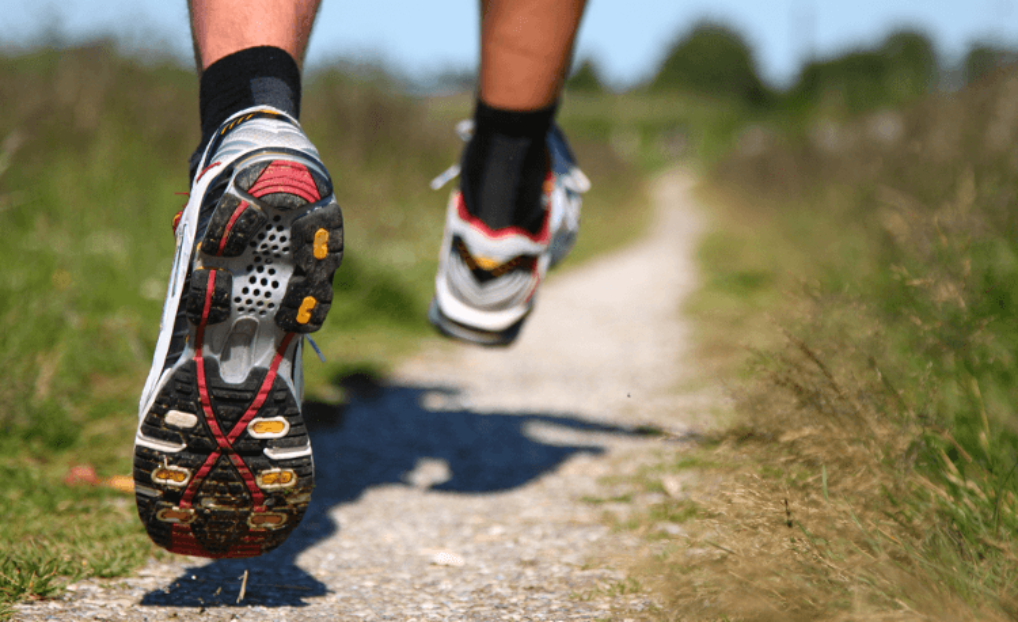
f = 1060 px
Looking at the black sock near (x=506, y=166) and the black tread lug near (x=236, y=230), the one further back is the black sock.
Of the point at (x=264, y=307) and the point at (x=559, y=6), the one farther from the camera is the point at (x=559, y=6).
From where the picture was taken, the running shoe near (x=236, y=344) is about 0.661 m away.
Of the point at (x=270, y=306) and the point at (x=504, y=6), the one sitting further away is the point at (x=504, y=6).
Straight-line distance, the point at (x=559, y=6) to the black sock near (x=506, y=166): 0.144 m.
